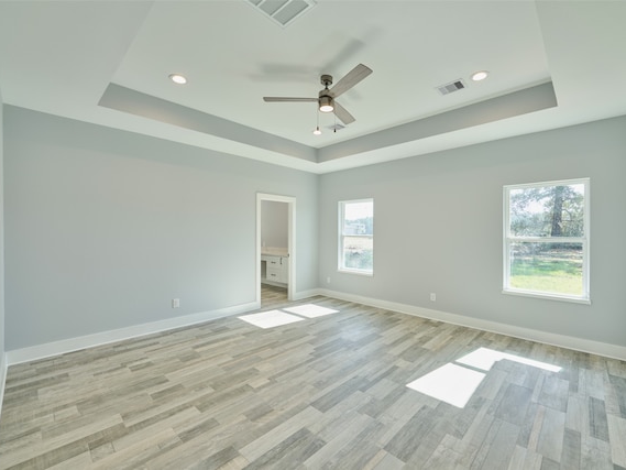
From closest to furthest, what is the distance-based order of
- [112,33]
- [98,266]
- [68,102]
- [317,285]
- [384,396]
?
[112,33], [384,396], [68,102], [98,266], [317,285]

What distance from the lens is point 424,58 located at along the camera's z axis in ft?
8.64

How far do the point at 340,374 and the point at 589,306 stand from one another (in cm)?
309

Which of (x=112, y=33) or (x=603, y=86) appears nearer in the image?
(x=112, y=33)

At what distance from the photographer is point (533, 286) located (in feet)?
12.4

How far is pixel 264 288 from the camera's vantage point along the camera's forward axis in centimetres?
726

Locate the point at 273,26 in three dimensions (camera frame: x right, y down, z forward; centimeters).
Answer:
(-30, -162, 227)

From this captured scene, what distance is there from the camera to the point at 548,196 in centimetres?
366

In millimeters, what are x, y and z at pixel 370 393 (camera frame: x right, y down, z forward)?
(514, 1408, 2559)

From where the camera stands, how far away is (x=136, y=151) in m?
3.96

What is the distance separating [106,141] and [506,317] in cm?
577

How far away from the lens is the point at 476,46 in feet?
7.99

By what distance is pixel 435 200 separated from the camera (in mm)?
4656

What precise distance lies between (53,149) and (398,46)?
12.7ft

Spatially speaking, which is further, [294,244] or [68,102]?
[294,244]

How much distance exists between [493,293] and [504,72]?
284cm

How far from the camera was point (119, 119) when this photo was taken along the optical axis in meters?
3.48

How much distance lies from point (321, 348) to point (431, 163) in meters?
3.34

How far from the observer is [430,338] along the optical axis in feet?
12.6

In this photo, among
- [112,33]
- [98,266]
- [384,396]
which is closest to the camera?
[112,33]

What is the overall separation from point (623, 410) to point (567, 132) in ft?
9.83

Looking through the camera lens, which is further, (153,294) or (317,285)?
(317,285)

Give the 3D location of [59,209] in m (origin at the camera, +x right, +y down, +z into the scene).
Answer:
(-2.91, -0.29, 3.45)
